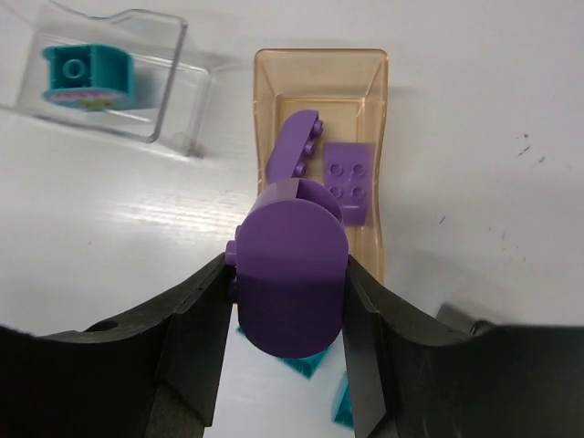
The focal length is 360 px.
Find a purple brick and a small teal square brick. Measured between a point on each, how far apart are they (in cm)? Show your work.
Purple brick: at (348, 160), depth ≈ 25.1 cm
Small teal square brick: at (307, 365), depth ≈ 25.3 cm
Difference in the image plane ≈ 14.8 cm
Depth difference = 25.3 - 25.1 = 0.2 cm
Distance = √(difference in the image plane² + depth difference²) = √(14.8² + 0.2²) = 14.8 cm
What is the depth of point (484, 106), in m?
0.27
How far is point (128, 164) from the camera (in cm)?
28.3
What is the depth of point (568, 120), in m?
0.27
